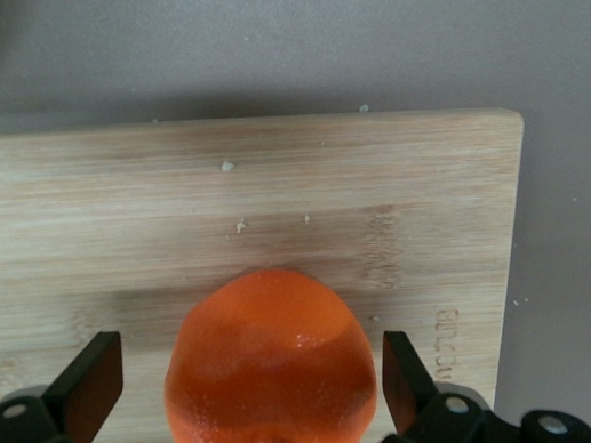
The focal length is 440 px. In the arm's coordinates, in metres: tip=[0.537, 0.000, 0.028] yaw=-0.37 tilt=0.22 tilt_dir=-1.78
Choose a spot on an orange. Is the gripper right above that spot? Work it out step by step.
Orange: at (272, 356)
Going straight down, the gripper lands at: (253, 341)
Gap right in the image ≈ 0.007 m
Gap up in the image ≈ 0.016 m, after correcting for the viewing angle (in raw pixels, the point is below the landing spot)
Image right, in the arm's axes = (cos(yaw), sin(yaw)) = (cos(-0.37), sin(-0.37)) = (0.932, -0.362)
Image up, in the arm's axes = (-sin(yaw), cos(yaw)) = (0.362, 0.932)
Move = gap right * image right + gap up * image up = 0.007 * (0.932, -0.362) + 0.016 * (0.362, 0.932) = (0.012, 0.012) m
Goal = tip + move = (0.537, 0.000) + (0.012, 0.012) = (0.549, 0.012) m
Length of the move = sqrt(0.012^2 + 0.012^2) = 0.017 m
Lined up (within 0.02 m)? 0.017 < 0.02, so yes
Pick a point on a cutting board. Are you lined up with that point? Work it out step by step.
Cutting board: at (254, 203)
Going straight down, the gripper lands at: (253, 341)
Gap right in the image ≈ 0.001 m
Gap up in the image ≈ 0.047 m
Image right, in the arm's axes = (cos(yaw), sin(yaw)) = (cos(-0.37), sin(-0.37)) = (0.932, -0.362)
Image up, in the arm's axes = (-sin(yaw), cos(yaw)) = (0.362, 0.932)
Move = gap right * image right + gap up * image up = 0.001 * (0.932, -0.362) + 0.047 * (0.362, 0.932) = (0.018, 0.043) m
Goal = tip + move = (0.537, 0.000) + (0.018, 0.043) = (0.555, 0.043) m
Length of the move = sqrt(0.018^2 + 0.043^2) = 0.047 m
Lined up (within 0.02 m)? 0.047 >= 0.02, so no
